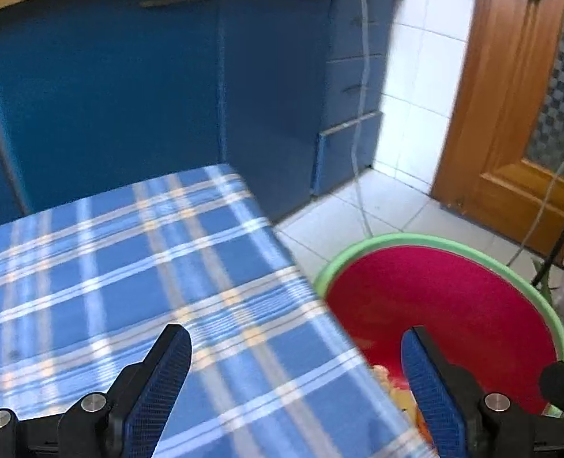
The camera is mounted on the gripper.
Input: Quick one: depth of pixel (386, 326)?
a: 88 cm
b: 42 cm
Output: b
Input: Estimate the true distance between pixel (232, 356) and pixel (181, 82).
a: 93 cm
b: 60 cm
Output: b
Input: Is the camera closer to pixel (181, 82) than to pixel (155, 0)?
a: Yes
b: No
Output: b
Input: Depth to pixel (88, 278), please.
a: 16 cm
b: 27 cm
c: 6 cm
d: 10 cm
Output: b
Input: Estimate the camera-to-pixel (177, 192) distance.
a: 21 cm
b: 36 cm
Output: b
